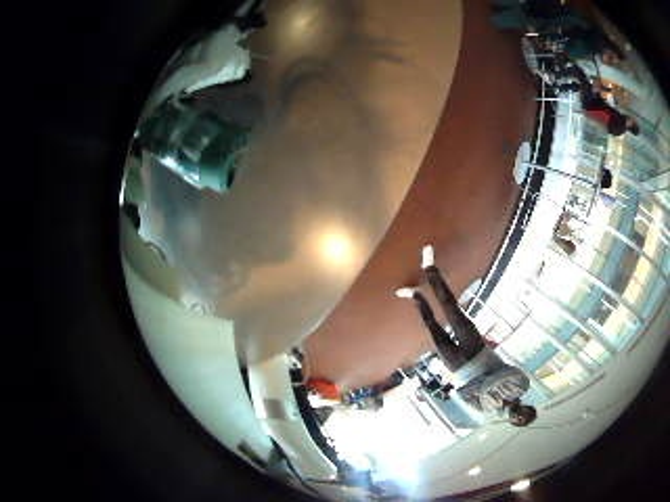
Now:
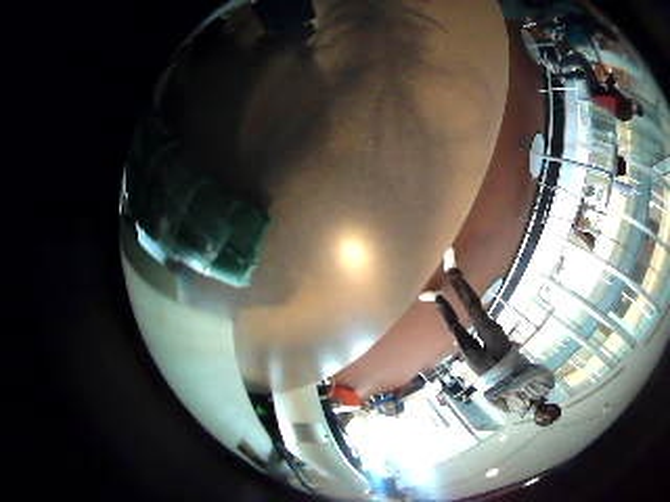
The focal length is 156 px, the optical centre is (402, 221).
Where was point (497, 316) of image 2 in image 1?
[474, 316]
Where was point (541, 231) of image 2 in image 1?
[521, 235]
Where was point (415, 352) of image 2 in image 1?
[393, 348]
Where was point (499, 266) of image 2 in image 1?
[479, 267]
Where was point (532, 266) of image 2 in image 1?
[512, 269]
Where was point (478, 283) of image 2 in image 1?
[456, 282]
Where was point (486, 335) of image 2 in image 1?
[462, 334]
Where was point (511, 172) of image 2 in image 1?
[495, 177]
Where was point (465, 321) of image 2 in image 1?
[441, 319]
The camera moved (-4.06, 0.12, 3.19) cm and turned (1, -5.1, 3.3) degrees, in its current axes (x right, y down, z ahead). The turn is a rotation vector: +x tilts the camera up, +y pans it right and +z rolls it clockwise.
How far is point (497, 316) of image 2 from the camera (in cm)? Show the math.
Same point in image 1: (474, 316)
Lens distortion: too large to triangulate
Depth ≈ 254.4 cm
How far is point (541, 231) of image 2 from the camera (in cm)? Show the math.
Same point in image 1: (521, 235)
Lens distortion: too large to triangulate
Depth ≈ 185.7 cm
